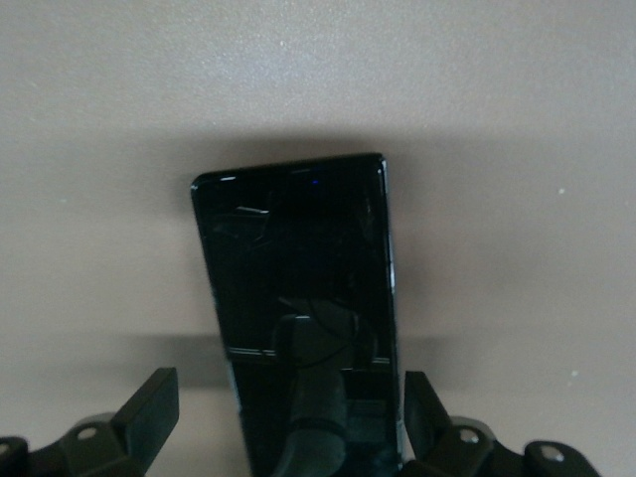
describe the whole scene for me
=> a dark, glossy phone lies on a plain pale surface, with reflections showing in its screen. two black gripper jaws come in from the bottom corners, one on each side of it. soft shadows fall across the surface around it.
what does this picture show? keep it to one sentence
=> it shows a shiny black phone on a plain light surface, with a black gripper's jaws on either side of it.
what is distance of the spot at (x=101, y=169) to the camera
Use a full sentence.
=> The scene depth at the spot at (x=101, y=169) is 0.146 metres.
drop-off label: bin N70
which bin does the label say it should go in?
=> bin N70
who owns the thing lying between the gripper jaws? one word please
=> unknown
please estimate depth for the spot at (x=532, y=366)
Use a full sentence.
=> The spot at (x=532, y=366) is at a depth of 0.171 metres.
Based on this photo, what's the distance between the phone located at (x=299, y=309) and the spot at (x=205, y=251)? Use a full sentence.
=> Taking depth into account, the phone located at (x=299, y=309) and the spot at (x=205, y=251) are 0.041 metres apart.
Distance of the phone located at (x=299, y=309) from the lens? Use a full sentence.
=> The phone located at (x=299, y=309) lies at roughly 0.145 metres from the camera.
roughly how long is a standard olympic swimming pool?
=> 50 metres
